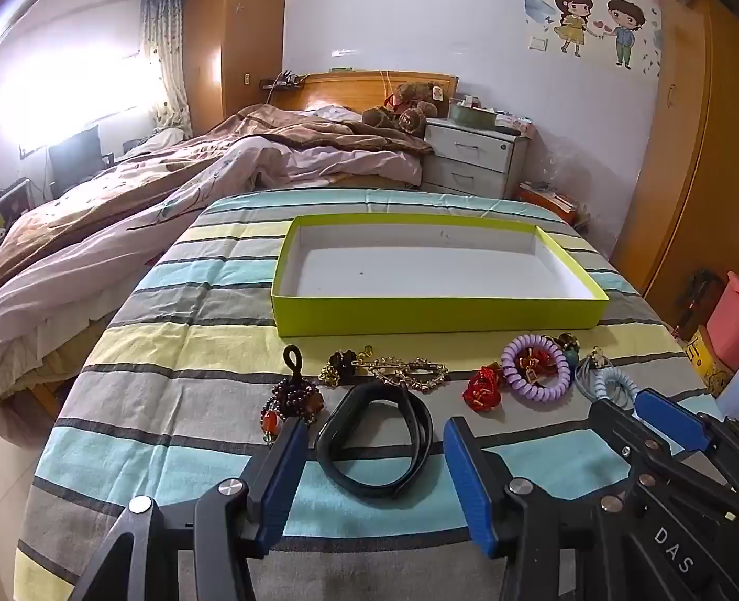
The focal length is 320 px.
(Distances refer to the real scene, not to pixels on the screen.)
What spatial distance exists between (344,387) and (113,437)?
15.5 centimetres

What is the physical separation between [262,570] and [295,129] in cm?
138.2

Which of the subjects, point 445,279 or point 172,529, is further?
point 445,279

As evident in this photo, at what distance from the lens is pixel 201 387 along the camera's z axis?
18.0 centimetres

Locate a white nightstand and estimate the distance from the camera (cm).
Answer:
[471,157], 121.5 cm

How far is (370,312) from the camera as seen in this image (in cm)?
21.2

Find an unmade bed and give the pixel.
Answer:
[173, 184]

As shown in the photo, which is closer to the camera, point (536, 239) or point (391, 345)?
point (391, 345)

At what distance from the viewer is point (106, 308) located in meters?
0.497

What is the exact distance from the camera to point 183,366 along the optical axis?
19.2cm

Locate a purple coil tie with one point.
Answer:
(537,372)

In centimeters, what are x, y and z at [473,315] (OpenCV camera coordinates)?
(7.4, 0.9, 22.0)

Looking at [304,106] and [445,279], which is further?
[304,106]

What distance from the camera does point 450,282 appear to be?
28.2cm

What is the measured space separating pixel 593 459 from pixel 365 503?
0.138m

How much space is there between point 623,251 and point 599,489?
1.479 m

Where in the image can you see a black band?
(382, 490)

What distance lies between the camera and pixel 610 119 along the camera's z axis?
107.3 cm

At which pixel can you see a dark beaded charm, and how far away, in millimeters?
[293, 393], 162 millimeters

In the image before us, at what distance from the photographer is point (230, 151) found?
28.38 inches

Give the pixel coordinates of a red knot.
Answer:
[482,388]

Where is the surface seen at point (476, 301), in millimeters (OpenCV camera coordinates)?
(73, 0, 212)

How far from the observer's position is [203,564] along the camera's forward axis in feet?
0.138
